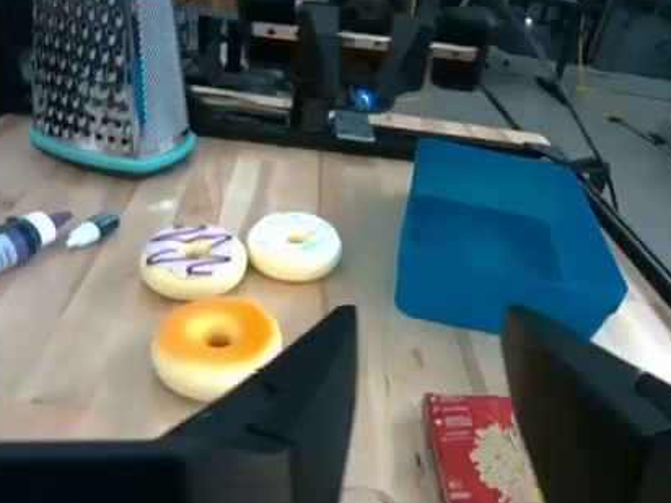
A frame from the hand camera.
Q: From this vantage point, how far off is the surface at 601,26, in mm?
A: 4425 mm
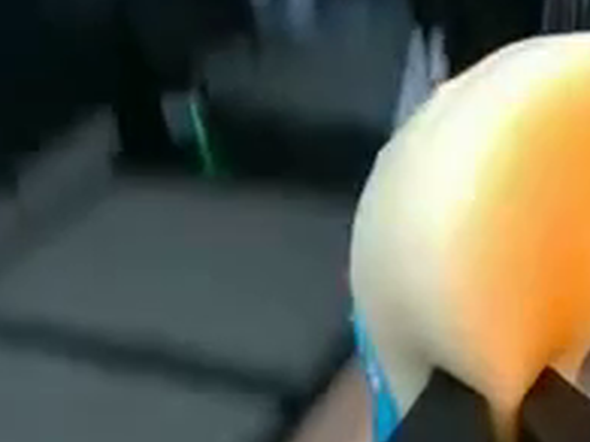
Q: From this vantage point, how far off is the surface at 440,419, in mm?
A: 88 mm
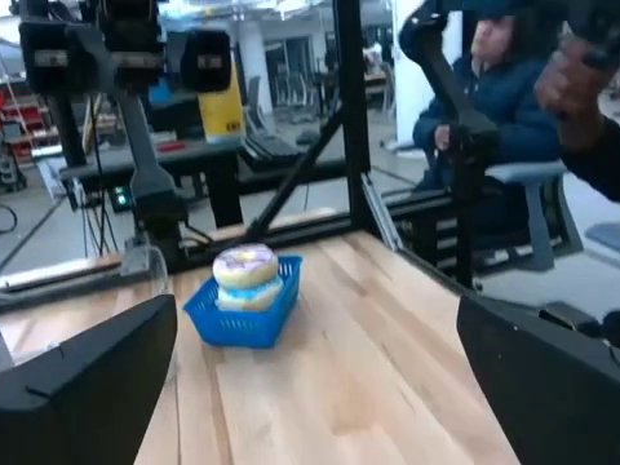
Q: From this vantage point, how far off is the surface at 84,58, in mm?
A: 350 mm
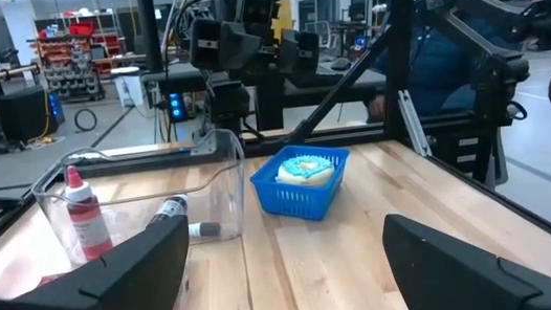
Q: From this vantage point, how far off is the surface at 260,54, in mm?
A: 491 mm
